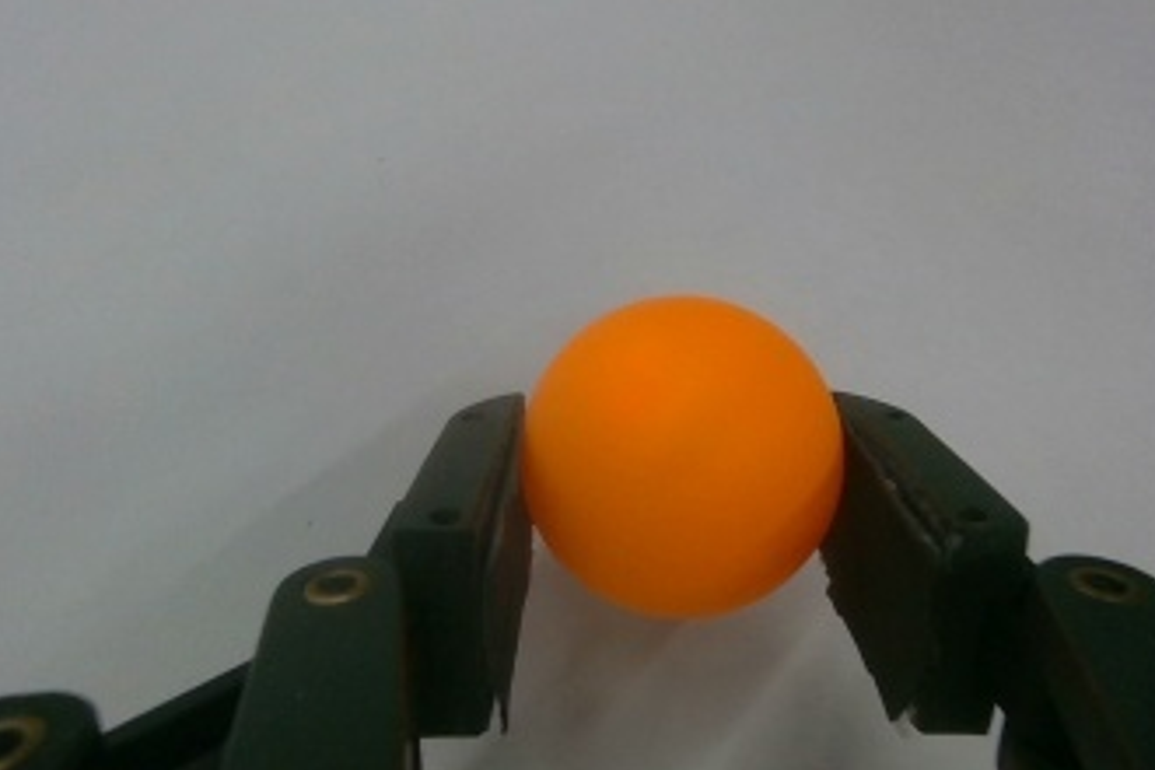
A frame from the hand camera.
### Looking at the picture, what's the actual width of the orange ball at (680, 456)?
3.5 cm

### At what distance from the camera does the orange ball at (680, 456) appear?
7.2 cm

